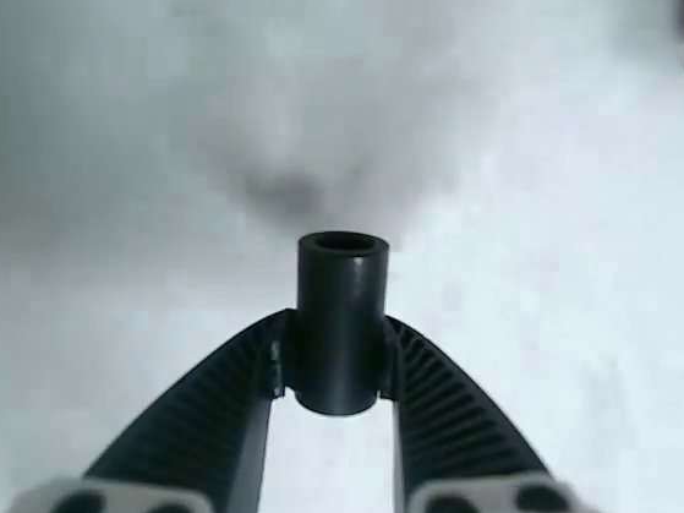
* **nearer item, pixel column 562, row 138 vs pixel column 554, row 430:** pixel column 562, row 138
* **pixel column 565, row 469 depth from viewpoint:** 171 millimetres
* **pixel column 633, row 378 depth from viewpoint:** 149 millimetres
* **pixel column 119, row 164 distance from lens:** 130 millimetres
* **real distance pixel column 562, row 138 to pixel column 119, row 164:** 99 millimetres
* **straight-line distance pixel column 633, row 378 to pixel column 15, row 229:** 167 millimetres
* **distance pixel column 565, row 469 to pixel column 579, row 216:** 90 millimetres
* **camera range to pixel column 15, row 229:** 143 millimetres
